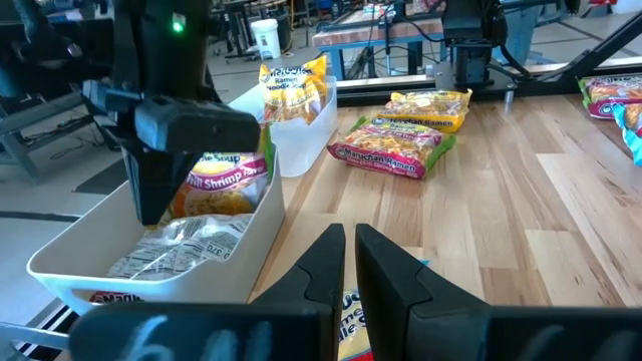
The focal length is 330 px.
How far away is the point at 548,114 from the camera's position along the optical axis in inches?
18.91

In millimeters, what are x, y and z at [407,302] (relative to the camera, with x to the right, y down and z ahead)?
(16, 22, 61)

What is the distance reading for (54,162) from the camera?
3014 mm

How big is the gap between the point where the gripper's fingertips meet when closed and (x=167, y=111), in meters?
0.101

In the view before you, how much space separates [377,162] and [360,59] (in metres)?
1.800

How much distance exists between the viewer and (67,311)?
0.274m

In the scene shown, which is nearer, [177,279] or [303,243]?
[177,279]

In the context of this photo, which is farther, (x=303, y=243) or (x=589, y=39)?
(x=589, y=39)

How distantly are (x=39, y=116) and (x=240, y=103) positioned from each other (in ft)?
11.360

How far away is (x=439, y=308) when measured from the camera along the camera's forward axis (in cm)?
5.7

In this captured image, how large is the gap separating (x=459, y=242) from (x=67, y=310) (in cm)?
34.6

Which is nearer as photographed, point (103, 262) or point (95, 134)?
point (103, 262)

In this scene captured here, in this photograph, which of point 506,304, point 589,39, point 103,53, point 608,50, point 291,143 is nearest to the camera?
point 103,53

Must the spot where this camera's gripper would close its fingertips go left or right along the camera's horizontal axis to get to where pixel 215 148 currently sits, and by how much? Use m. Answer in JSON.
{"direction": "left", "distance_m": 0.063}

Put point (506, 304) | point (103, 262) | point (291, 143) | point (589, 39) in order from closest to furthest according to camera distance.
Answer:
point (506, 304), point (103, 262), point (291, 143), point (589, 39)

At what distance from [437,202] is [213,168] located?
0.236 metres

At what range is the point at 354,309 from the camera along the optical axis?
0.248 metres

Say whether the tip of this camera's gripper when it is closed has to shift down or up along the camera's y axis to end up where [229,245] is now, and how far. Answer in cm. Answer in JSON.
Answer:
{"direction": "down", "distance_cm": 3.4}

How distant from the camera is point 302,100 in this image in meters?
0.519

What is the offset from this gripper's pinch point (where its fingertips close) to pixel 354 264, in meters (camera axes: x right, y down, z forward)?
(0.018, 0.053, 0.179)

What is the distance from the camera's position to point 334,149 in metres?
0.433

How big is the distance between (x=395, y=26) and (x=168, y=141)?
1.537 metres

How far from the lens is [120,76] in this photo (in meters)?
0.181

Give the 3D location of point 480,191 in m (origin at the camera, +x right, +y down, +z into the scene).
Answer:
(0.171, 0.008, 0.351)

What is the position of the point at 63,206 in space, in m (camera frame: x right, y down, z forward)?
(-1.843, 0.161, 2.285)

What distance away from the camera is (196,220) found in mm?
303

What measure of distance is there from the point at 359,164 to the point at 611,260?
0.856 ft
